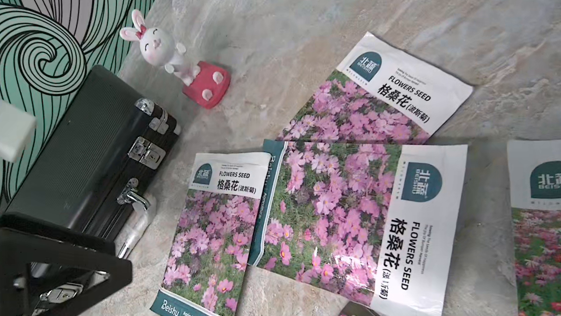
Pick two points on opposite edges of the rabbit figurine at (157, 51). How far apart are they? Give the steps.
Physical size ≈ 4.0 cm
Opposite edges: (149, 63), (170, 35)
Size in the image = √((170 - 149)² + (63 - 35)²) = 35 px
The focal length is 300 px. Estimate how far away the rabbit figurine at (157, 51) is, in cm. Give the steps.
Distance = focal length × physical size / size in the image = 300 × 4.0 / 35 = 34.3 cm
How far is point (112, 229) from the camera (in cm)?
37.8
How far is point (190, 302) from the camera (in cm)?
29.4
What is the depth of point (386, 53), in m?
0.277
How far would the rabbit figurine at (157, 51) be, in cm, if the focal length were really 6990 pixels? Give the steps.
Distance = focal length × physical size / size in the image = 6990 × 4.0 / 35 = 798.9 cm
